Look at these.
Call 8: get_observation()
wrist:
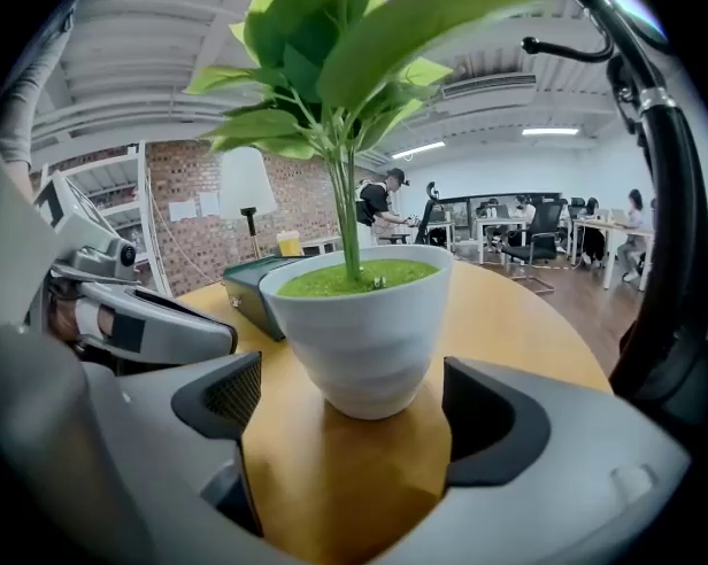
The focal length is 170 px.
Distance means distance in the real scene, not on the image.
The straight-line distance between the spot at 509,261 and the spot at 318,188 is 12.9 ft.
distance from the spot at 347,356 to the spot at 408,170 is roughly 18.3 ft
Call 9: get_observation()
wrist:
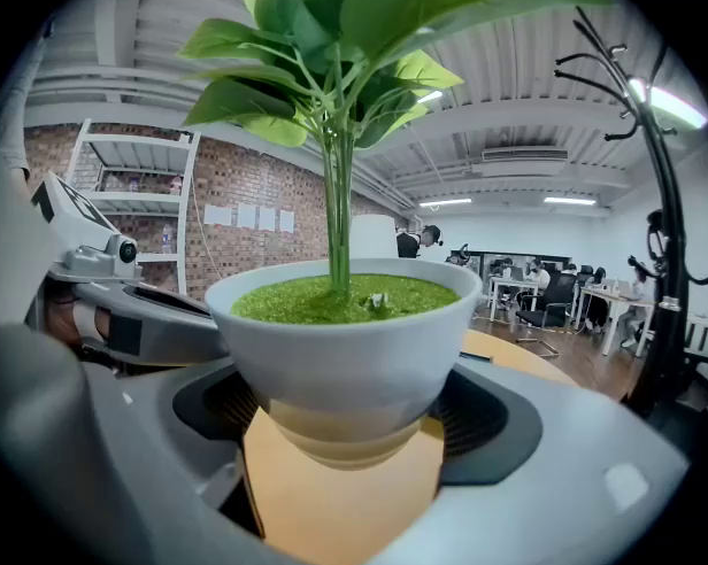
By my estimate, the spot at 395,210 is 15.4 ft from the camera.
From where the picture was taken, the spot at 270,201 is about 6.7 ft away.
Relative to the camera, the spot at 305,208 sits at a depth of 8.1 ft.
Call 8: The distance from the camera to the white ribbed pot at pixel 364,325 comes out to 0.2 ft.
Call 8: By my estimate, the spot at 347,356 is 0.2 ft from the camera.
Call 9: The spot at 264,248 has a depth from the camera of 6.9 ft.
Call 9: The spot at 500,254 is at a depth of 12.9 ft.
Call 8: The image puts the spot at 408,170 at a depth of 14.3 ft.
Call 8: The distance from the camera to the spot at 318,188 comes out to 9.8 ft.
